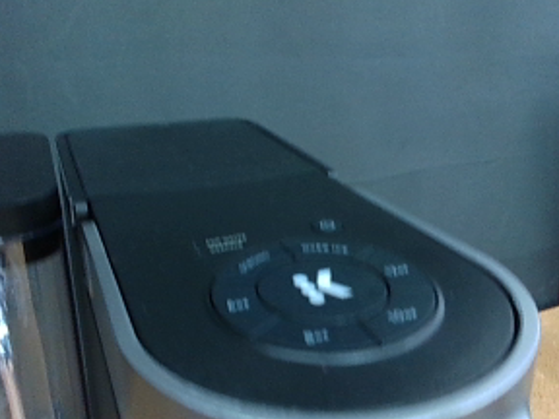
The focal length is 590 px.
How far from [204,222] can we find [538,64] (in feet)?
1.985

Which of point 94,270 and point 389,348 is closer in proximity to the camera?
point 389,348

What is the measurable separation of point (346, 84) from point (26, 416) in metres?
0.447

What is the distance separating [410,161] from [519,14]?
0.211 meters

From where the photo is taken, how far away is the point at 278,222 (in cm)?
22.4

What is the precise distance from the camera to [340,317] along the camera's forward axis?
0.522 feet

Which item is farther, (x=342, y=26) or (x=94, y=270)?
(x=342, y=26)

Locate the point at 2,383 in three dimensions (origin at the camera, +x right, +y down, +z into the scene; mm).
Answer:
(-103, 65, 227)

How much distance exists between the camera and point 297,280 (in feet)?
0.583

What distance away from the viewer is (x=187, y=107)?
0.532 meters

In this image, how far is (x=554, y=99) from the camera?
28.29 inches

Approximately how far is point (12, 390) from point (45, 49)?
12.40 inches

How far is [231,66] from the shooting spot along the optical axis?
0.547 meters

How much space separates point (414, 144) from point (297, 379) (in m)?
0.546

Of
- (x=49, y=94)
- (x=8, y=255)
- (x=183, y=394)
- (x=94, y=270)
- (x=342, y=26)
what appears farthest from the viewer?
(x=342, y=26)

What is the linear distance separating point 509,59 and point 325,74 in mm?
241

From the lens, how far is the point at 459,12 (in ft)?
2.083

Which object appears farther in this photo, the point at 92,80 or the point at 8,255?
the point at 92,80

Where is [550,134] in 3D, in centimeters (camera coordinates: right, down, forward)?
(33.4, -9.2, 72.9)

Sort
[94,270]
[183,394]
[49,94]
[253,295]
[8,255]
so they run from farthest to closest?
[49,94], [8,255], [94,270], [253,295], [183,394]

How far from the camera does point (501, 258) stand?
0.744 metres

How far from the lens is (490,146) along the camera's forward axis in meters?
0.696

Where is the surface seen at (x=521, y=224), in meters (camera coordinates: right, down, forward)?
(0.303, 0.018, 0.742)
